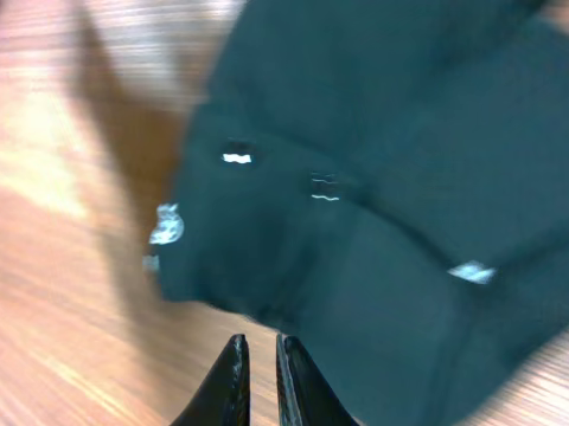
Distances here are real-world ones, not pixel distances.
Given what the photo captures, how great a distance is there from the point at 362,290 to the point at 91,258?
235 millimetres

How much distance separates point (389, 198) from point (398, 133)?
0.093 ft

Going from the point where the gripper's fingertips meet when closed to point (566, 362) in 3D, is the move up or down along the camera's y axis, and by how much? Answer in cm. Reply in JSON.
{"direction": "down", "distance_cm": 3.3}

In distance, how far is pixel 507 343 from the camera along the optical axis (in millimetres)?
165

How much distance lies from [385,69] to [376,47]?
1.0 cm

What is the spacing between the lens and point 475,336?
0.165 meters

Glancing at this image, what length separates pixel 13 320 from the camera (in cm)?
36.7

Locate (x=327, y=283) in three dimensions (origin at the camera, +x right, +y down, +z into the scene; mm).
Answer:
(20, 34, 184)

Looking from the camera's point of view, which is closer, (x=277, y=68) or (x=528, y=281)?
(x=528, y=281)

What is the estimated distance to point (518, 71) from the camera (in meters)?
0.150

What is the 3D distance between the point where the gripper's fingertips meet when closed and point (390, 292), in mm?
92

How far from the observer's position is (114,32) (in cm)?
28.7

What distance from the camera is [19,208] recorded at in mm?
353

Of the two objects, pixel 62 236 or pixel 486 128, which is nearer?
pixel 486 128

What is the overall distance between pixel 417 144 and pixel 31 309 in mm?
370

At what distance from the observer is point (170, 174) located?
0.884 feet

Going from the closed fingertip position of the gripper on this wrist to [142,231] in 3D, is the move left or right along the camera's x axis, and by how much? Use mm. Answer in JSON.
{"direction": "left", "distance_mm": 103}

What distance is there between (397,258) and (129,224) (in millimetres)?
206

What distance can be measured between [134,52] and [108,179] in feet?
0.322

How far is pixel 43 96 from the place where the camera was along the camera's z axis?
329 mm

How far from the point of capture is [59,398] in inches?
13.37

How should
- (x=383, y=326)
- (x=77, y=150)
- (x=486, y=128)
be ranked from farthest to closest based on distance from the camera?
(x=77, y=150) > (x=383, y=326) > (x=486, y=128)

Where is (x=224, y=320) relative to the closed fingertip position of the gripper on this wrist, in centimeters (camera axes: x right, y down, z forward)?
(-3.6, 3.7, 16.0)

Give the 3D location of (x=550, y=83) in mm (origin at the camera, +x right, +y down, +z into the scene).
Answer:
(100, -49, 146)

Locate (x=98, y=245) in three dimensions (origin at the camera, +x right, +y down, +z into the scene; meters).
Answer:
(-0.151, 0.026, 0.306)

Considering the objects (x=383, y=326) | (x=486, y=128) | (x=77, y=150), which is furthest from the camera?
(x=77, y=150)

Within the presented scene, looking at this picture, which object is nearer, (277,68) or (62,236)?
(277,68)
